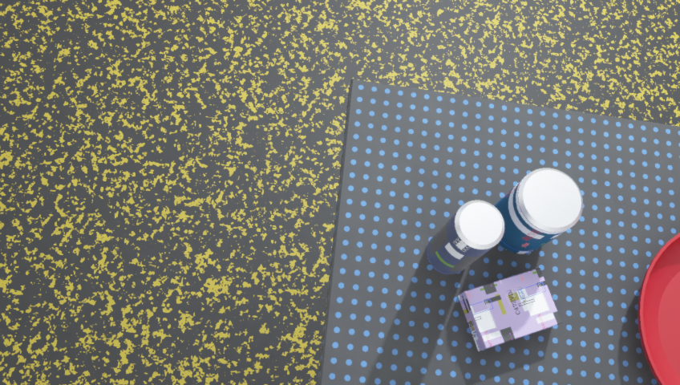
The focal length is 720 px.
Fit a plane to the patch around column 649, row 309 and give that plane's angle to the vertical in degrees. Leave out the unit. 60
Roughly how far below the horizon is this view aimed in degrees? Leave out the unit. 71
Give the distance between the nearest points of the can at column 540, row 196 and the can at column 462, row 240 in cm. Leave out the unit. 3.4
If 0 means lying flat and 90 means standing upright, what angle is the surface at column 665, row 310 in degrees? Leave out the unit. 0
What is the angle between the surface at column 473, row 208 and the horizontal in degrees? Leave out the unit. 1
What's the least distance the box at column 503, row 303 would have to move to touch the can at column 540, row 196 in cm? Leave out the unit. 2.3
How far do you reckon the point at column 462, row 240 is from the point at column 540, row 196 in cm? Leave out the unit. 11.4
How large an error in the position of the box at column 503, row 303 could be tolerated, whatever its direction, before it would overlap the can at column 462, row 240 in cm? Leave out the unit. 2.5
